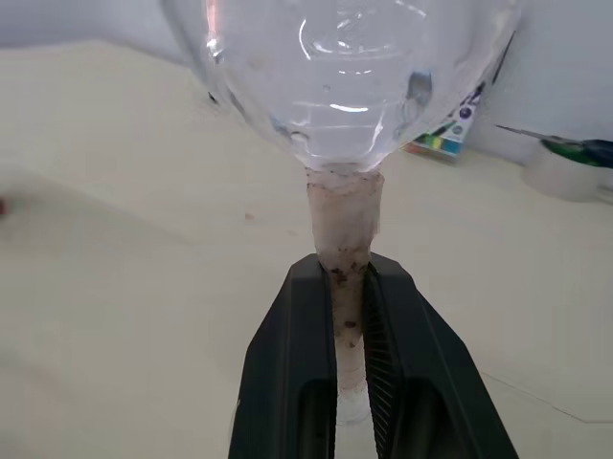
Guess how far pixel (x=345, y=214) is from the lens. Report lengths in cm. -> 7.9
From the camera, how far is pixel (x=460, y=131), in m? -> 0.459
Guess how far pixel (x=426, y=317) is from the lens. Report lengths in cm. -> 7.1
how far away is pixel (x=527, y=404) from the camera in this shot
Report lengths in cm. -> 18.8
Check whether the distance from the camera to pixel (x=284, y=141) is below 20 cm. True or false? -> true
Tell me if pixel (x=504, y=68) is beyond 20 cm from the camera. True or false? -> true
